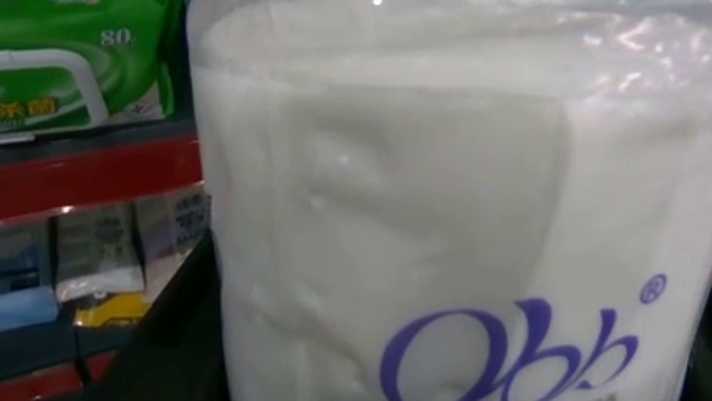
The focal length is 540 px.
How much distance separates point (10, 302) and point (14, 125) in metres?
0.425

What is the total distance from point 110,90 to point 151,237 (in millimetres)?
422

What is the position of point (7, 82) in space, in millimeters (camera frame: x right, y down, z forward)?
(-181, -62, 294)

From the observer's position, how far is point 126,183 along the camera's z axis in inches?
14.71

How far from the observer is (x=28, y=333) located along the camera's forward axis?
2.217 ft

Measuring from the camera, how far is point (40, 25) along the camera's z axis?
0.917 ft

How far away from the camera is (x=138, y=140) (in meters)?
0.363

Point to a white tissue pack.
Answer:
[459,222]

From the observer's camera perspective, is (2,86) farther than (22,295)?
No

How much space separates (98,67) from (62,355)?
49.7 centimetres

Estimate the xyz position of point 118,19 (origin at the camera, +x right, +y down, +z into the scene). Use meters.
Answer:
(-0.123, -0.094, 0.290)

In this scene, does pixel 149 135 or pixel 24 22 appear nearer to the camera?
pixel 24 22

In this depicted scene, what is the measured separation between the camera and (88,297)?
696 millimetres

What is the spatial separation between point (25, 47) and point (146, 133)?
0.093 m

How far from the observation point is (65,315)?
0.691m

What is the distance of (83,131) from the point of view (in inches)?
14.05

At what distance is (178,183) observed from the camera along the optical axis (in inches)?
15.23

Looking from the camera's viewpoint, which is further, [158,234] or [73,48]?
[158,234]
